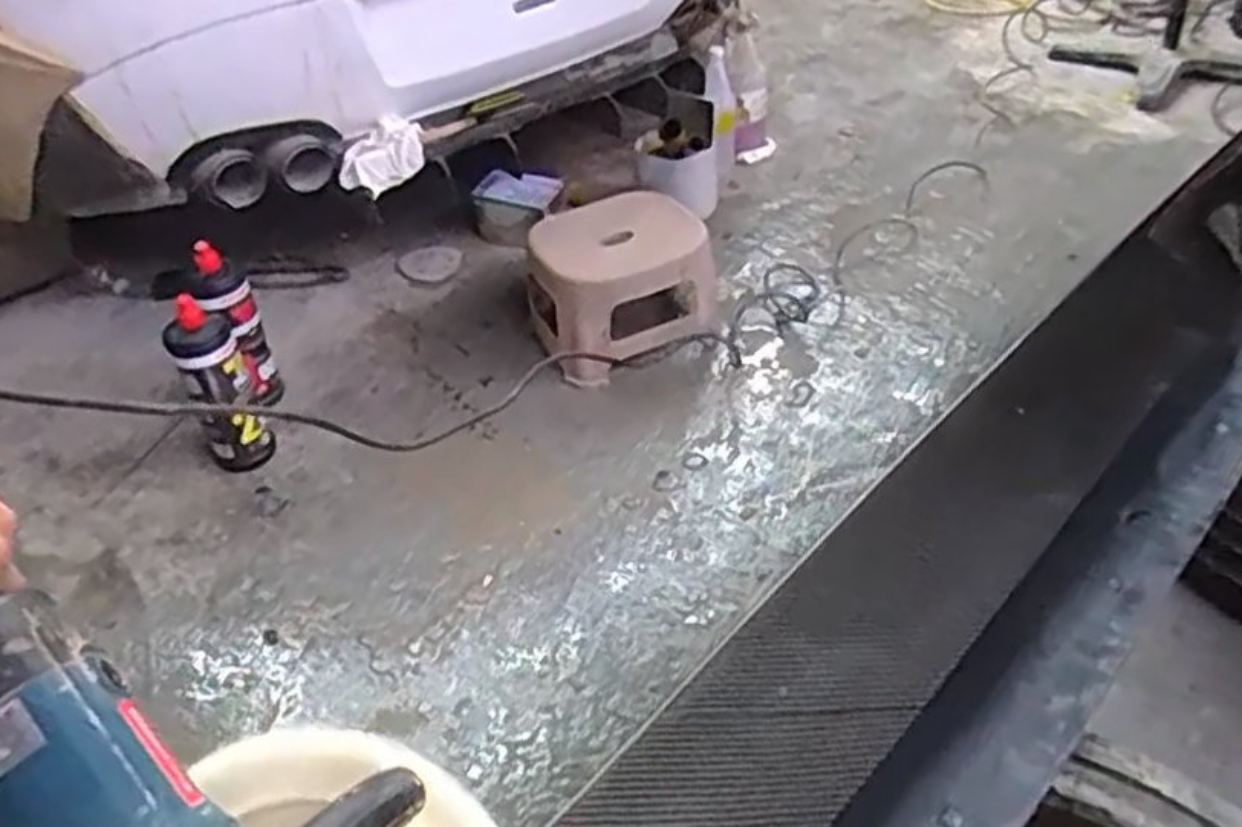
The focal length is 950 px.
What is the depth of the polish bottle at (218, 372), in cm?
127.4
